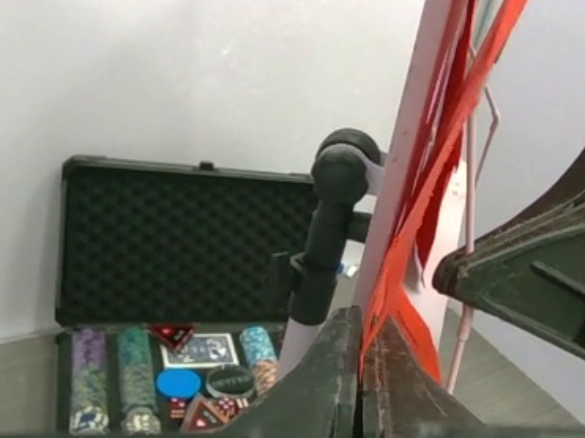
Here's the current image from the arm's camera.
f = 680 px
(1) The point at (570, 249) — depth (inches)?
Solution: Depth: 10.1 in.
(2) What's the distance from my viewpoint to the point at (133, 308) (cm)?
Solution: Approximately 90.6 cm.
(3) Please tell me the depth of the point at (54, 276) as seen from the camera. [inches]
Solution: Roughly 35.8 in.
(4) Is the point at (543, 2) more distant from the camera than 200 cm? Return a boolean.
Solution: False
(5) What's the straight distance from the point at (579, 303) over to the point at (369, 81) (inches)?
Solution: It's about 32.1 in.
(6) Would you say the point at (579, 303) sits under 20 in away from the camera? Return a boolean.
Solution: True
